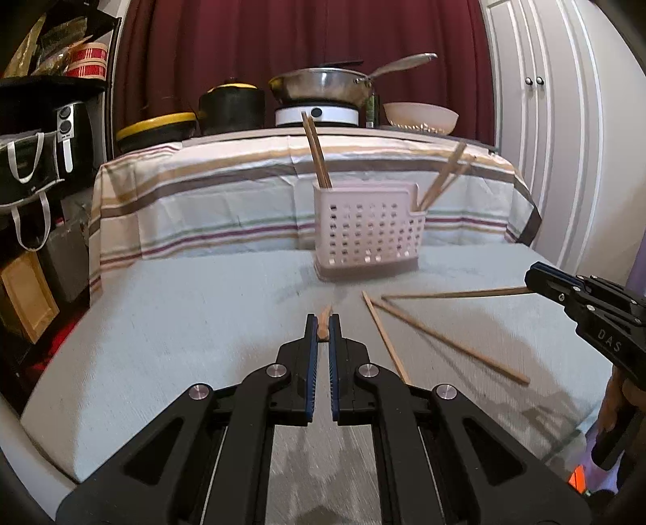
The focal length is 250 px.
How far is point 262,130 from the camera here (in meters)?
0.55

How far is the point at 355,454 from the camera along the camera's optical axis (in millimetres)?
155

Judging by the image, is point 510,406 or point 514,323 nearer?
point 510,406

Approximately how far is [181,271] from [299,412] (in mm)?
441

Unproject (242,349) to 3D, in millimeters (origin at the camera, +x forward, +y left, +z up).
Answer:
(261, 91, -101)

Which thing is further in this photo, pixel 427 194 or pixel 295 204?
pixel 295 204

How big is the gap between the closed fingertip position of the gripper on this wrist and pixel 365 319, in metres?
0.19

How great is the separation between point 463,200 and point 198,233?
69.2 cm

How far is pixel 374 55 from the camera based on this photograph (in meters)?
0.81

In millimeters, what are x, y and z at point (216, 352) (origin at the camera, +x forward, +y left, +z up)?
(253, 123, -105)

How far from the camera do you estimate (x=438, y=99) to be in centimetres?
89.9

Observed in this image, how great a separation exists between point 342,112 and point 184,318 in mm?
617

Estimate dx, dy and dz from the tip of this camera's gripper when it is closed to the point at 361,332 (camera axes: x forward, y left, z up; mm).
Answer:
(158, -46, -52)

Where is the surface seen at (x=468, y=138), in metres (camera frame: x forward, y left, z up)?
(0.852, -0.636, 0.534)

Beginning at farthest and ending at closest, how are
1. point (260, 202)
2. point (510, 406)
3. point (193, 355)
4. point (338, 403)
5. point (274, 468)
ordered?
point (260, 202)
point (193, 355)
point (510, 406)
point (274, 468)
point (338, 403)

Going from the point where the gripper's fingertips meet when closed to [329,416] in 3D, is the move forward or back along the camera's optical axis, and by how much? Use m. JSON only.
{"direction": "forward", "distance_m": 0.059}

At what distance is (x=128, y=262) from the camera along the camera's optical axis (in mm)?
546

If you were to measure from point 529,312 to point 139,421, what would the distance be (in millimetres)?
536

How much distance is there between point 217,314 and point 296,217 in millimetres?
316

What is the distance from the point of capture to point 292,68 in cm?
84.0

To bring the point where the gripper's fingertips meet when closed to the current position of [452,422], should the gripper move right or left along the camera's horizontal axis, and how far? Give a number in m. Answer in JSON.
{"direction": "right", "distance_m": 0.034}

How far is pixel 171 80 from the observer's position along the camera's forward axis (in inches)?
28.94

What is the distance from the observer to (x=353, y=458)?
152 mm

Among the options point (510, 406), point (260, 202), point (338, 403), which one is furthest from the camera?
point (260, 202)

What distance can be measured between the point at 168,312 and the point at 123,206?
467 mm

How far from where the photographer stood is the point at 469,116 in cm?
80.6

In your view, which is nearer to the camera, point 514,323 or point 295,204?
point 514,323
